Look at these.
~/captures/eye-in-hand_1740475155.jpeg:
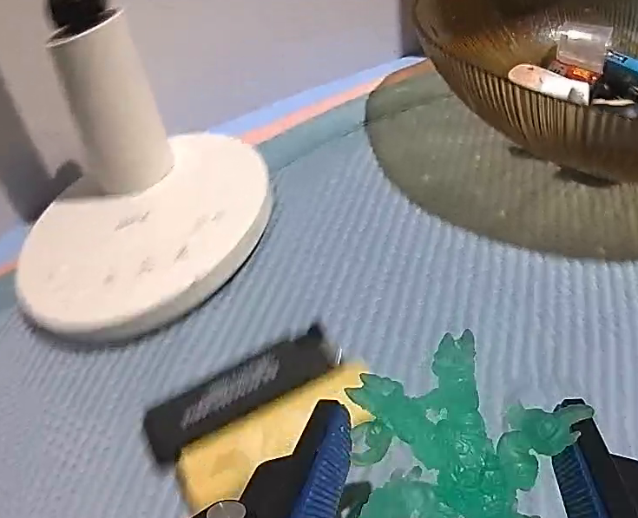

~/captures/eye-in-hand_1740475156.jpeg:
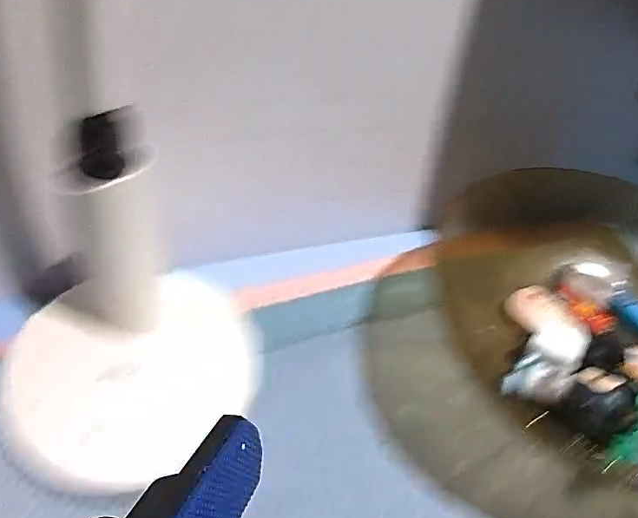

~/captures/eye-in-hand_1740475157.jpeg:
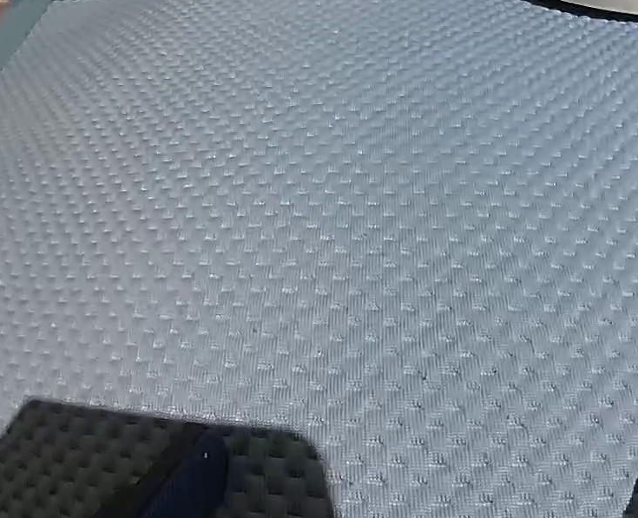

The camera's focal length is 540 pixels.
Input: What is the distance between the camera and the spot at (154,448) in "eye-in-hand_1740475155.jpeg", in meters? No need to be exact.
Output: 0.19
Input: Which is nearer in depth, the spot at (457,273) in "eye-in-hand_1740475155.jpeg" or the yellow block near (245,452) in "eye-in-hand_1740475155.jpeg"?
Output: yellow block near (245,452) in "eye-in-hand_1740475155.jpeg"
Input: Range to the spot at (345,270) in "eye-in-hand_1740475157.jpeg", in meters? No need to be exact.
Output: 0.14
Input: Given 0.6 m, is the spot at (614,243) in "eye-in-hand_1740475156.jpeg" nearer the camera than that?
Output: yep
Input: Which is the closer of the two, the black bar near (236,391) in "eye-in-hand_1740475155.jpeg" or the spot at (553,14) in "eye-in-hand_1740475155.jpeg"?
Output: black bar near (236,391) in "eye-in-hand_1740475155.jpeg"
